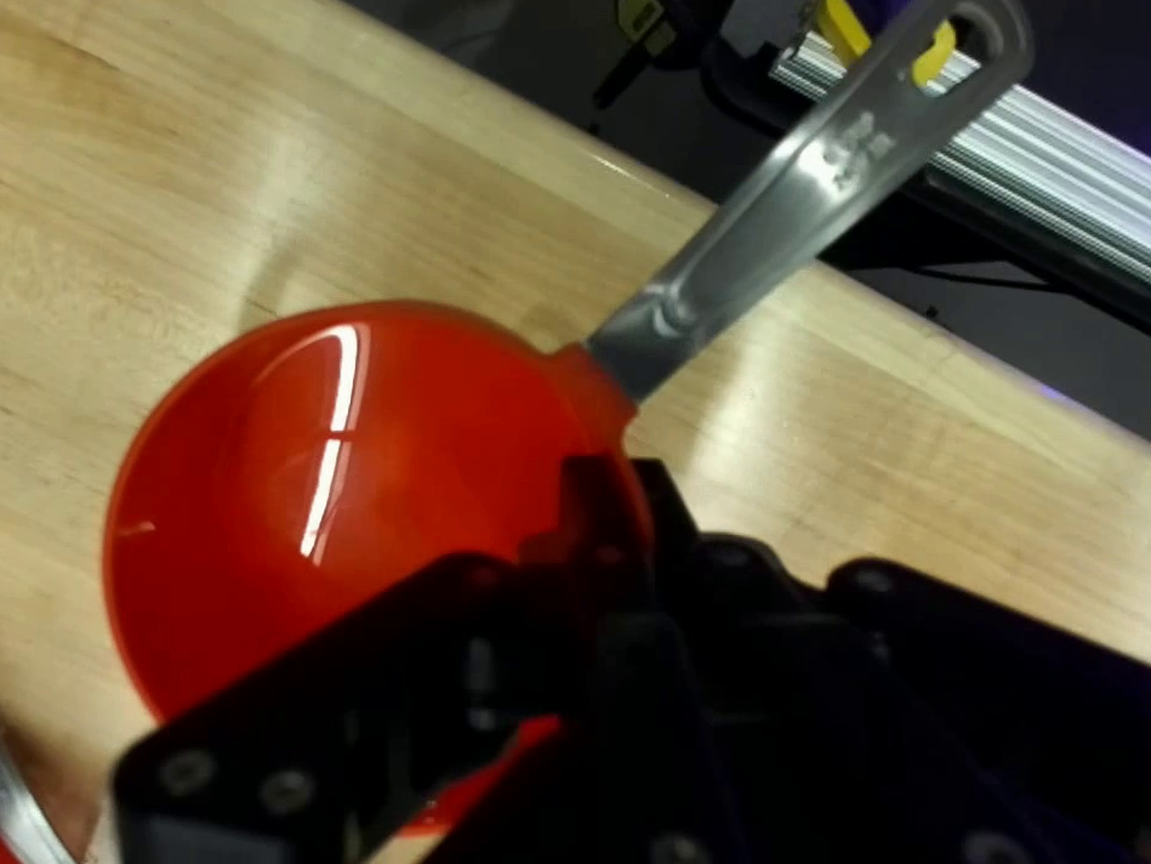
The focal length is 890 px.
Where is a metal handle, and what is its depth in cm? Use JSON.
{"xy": [813, 191], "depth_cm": 14.4}
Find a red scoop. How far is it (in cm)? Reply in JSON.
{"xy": [346, 476], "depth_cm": 18.0}
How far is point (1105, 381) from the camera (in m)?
1.104
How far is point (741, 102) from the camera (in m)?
0.323
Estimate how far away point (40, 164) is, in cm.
25.6
